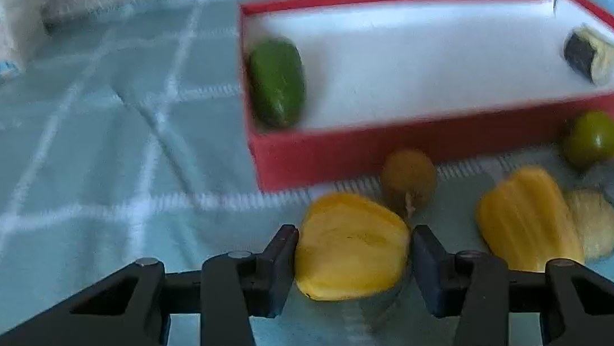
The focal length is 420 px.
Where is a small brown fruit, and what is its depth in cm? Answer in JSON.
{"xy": [408, 173], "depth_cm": 18.1}
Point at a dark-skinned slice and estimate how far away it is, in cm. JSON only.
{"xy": [591, 53], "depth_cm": 27.6}
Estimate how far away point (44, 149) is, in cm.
21.9
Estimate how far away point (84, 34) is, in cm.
37.1
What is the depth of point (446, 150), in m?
0.209
